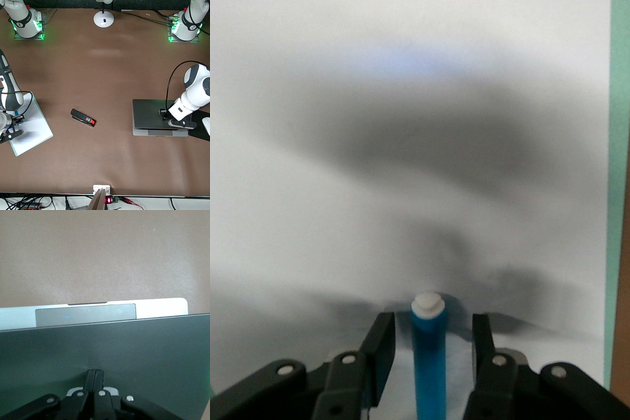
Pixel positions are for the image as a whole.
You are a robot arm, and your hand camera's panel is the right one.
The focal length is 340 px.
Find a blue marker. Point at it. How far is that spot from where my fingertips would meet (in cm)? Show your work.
Where the fingertips would meet: pixel (434, 334), depth ≈ 16.4 cm
Blue marker: pixel (429, 359), depth ≈ 15.6 cm
Forward = object depth − fingertip depth = 15.6 − 16.4 = -0.8 cm
Right of the fingertips ≈ -0.2 cm
Down from the fingertips ≈ 0.9 cm
Distance = √(forward² + right² + down²) = √((-0.8)² + (-0.2)² + 0.9²) = 1.2 cm
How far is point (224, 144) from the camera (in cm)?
13.8
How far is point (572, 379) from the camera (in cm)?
10.4
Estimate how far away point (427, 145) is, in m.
0.136
